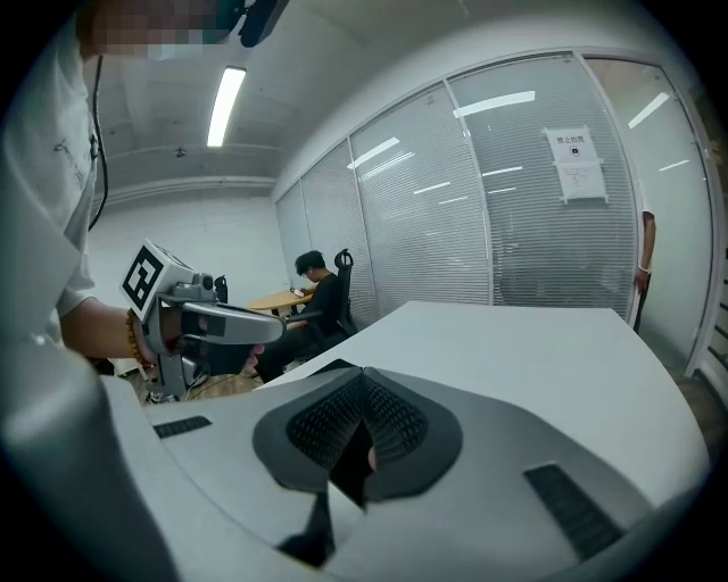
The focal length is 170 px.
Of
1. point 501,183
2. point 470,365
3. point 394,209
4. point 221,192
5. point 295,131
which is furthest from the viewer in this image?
point 221,192

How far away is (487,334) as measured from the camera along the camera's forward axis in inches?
19.15

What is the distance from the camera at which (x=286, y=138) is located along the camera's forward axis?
228.4 centimetres

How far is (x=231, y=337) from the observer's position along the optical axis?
0.141m

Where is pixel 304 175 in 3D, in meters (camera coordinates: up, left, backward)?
(1.606, 0.872, -2.171)

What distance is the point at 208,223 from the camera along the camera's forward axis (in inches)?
91.62

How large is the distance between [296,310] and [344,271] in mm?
1154

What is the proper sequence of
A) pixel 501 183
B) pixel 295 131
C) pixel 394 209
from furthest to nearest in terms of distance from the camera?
pixel 295 131 → pixel 394 209 → pixel 501 183

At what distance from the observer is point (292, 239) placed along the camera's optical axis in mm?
2745

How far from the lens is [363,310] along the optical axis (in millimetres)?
1978

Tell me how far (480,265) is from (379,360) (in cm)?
103.4

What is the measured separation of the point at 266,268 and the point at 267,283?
0.277 m

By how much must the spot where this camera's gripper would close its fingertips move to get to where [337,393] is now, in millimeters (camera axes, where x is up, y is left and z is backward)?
(-4, 8, 23)

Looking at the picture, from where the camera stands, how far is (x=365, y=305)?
6.345ft

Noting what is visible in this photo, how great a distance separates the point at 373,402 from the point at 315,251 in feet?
5.029

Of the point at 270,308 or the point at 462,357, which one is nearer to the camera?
the point at 462,357

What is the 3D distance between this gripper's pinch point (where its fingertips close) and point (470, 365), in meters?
0.414

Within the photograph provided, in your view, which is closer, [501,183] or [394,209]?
[501,183]

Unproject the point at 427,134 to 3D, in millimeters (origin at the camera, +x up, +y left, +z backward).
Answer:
(1184, -484, -1044)

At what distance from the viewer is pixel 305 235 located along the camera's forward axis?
2.446 metres

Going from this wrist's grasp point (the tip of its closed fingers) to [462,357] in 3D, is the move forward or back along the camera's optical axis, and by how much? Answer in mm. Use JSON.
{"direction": "forward", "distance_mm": 312}

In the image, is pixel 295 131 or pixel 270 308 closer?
pixel 270 308

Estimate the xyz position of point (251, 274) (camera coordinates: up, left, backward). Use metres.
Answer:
(0.224, 2.043, -2.810)

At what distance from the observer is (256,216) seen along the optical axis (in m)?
2.846

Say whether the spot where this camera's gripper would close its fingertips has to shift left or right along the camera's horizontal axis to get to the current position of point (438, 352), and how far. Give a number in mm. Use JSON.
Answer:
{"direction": "right", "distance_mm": 222}

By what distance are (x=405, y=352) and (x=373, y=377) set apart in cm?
44.7

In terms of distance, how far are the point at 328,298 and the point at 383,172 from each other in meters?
1.209
